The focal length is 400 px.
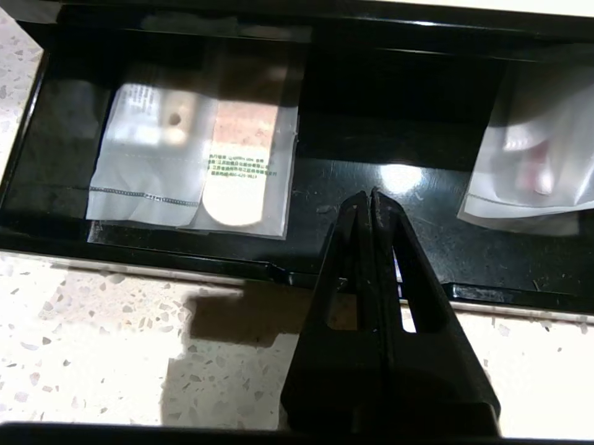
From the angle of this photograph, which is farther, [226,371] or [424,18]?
[226,371]

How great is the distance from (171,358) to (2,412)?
0.196 feet

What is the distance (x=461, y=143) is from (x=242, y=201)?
0.088 meters

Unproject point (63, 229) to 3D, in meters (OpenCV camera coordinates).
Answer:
(-0.081, 0.003, 0.148)

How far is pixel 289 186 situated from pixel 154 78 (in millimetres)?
67

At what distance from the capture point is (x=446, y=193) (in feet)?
0.490

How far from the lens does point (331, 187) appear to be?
0.155m

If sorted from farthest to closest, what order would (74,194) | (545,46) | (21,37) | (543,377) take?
(21,37)
(74,194)
(543,377)
(545,46)

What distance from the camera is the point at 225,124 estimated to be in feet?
0.515

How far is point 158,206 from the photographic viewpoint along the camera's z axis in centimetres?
15.5

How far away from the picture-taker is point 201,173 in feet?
0.508

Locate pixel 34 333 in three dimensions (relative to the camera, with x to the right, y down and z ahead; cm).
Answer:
(-9.5, 4.1, 15.5)

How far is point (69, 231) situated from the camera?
15.0 centimetres

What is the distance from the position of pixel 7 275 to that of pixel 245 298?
3.65 inches

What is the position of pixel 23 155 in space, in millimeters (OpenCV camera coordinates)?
(-86, -21, 135)

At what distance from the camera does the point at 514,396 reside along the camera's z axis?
0.129 meters

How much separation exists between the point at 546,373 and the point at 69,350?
0.169m

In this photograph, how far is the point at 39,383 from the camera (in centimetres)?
14.9

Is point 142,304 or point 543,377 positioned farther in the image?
point 142,304

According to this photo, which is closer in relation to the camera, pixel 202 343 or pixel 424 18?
pixel 424 18

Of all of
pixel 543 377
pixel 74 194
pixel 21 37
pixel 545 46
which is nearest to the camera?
pixel 545 46

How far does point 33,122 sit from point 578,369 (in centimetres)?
20.1

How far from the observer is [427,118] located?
6.04 inches
